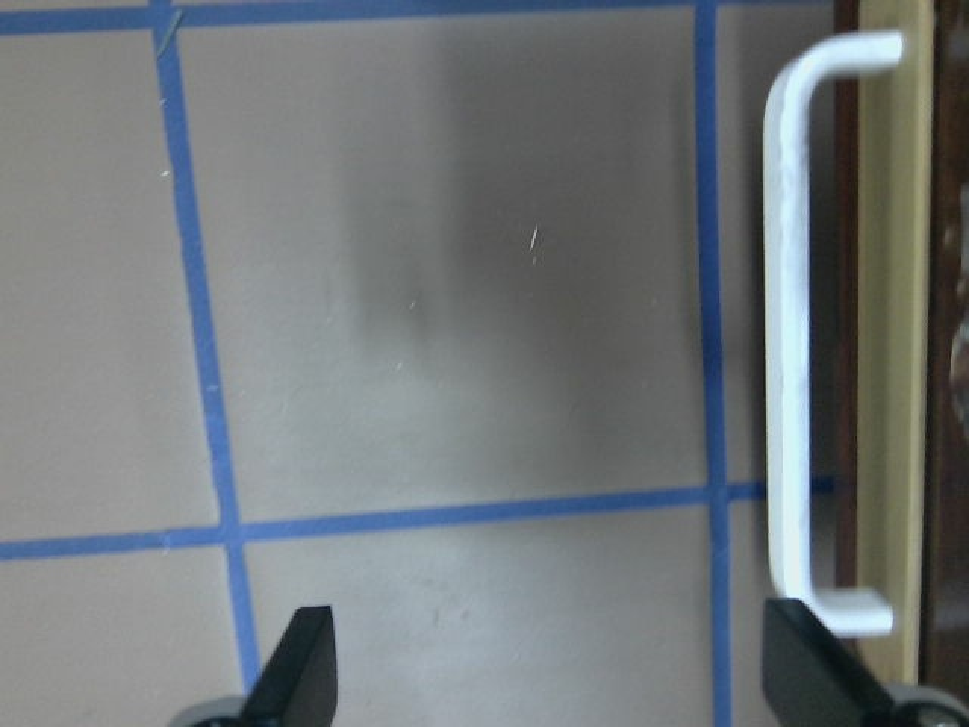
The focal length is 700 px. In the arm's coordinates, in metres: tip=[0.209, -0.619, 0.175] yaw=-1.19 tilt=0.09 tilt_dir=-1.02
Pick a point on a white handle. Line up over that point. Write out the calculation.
White handle: at (853, 612)
Spot straight below the gripper: (482, 446)
Error right in the picture ≈ 0.128 m
Error up in the picture ≈ -0.045 m
Picture right, in the arm's axes = (cos(yaw), sin(yaw)) = (cos(-1.19), sin(-1.19)) = (0.372, -0.928)
Picture up, in the arm's axes = (-sin(yaw), cos(yaw)) = (0.928, 0.372)
Move = error right × picture right + error up × picture up = 0.128 × (0.372, -0.928) + (-0.045) × (0.928, 0.372) = (0.006, -0.136) m
Goal = tip + move = (0.209, -0.619) + (0.006, -0.136) = (0.215, -0.755) m
Length of the move = √(0.006² + (-0.136)²) = 0.136 m
Lined up to begin with (within 0.02 m)? 0.136 ≥ 0.02, so no
